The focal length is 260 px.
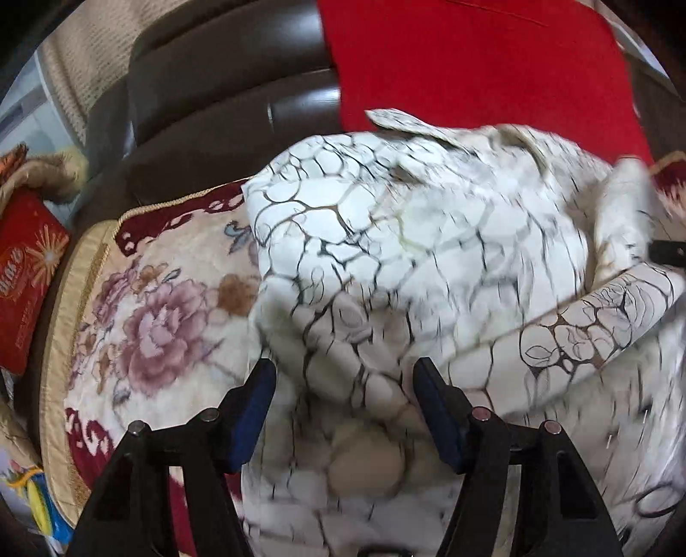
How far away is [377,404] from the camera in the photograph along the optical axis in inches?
4.69

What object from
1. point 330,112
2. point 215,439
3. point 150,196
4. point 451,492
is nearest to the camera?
point 215,439

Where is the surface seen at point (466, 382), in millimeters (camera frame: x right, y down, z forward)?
(63, 45, 118)

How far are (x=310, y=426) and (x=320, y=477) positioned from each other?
2.9cm

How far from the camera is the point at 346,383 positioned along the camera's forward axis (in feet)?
0.416

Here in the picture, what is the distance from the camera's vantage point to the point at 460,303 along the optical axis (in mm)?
140

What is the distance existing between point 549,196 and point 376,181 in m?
0.170

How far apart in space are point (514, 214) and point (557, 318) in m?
0.083

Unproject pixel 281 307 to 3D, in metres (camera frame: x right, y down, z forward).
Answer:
(-0.034, 0.007, 0.145)

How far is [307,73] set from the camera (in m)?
0.324

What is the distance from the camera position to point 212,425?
0.070 meters

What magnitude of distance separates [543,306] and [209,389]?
0.233 m

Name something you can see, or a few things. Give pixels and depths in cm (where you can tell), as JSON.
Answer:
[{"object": "sofa backrest", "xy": [223, 103], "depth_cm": 35.1}, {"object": "shirt", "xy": [407, 257], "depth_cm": 15.9}, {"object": "cloth", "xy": [471, 64]}, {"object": "floral blanket", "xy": [150, 326], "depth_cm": 22.2}, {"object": "box", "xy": [25, 274]}]

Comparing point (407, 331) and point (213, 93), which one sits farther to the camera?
point (213, 93)

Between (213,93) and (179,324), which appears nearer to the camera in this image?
(179,324)

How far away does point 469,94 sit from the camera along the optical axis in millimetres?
302

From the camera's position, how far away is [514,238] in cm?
14.8

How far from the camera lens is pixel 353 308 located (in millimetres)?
143
